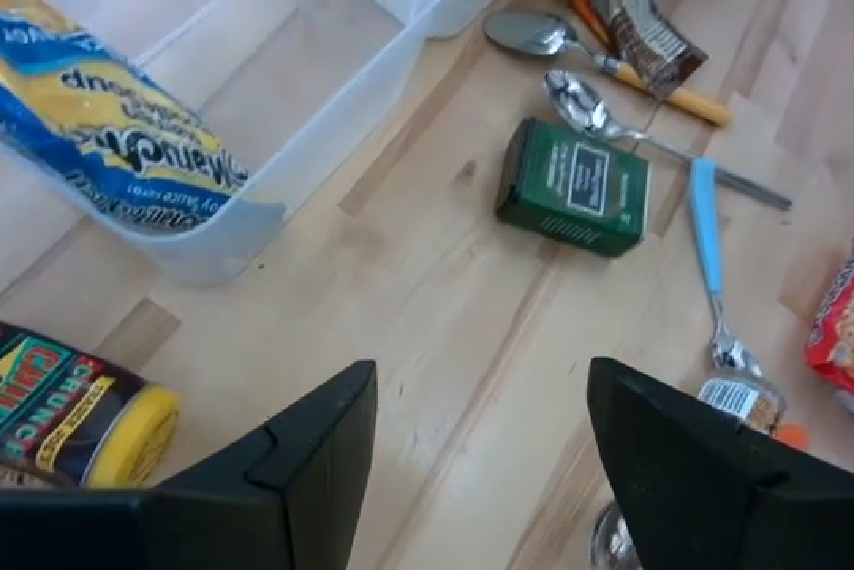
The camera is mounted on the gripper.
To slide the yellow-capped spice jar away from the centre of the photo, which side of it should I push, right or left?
right

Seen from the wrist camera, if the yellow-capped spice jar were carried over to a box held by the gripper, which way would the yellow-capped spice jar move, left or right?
right

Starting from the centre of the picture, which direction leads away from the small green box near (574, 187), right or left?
left

